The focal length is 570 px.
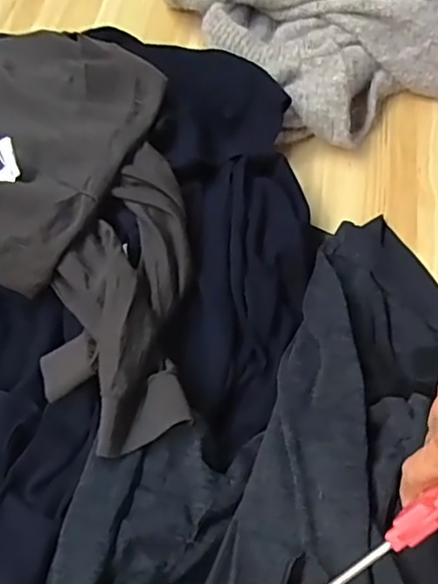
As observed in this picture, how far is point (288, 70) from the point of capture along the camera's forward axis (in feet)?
2.22

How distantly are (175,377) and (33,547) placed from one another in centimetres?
16.5

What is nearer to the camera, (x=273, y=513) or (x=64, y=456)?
(x=273, y=513)

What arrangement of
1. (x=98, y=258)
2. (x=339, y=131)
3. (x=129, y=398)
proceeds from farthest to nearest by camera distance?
(x=339, y=131) > (x=98, y=258) > (x=129, y=398)

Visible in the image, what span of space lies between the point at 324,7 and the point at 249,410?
1.668 feet

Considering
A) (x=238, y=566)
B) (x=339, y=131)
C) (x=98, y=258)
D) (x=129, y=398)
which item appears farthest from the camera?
(x=339, y=131)

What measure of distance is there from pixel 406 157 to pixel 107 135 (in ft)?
1.13

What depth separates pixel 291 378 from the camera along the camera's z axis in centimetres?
47.5

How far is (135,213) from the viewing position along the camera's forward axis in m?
0.53

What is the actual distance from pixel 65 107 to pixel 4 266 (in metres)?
0.19

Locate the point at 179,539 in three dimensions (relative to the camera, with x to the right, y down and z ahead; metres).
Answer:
(-0.030, 0.193, 0.440)

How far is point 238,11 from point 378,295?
0.43m

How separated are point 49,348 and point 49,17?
0.52m

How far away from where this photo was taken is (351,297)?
0.56 meters

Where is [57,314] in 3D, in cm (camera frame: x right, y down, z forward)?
(-14.8, 2.1, 54.1)

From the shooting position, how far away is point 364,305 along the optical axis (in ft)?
1.82

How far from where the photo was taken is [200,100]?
2.192 ft

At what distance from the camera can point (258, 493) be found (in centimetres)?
42.4

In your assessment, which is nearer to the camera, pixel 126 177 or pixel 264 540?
pixel 264 540

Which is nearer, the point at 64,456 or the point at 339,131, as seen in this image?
the point at 64,456

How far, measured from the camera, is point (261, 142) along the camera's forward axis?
26.49 inches

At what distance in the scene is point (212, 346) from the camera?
51.9 cm

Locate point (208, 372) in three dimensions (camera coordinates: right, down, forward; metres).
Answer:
(-0.009, 0.073, 0.511)
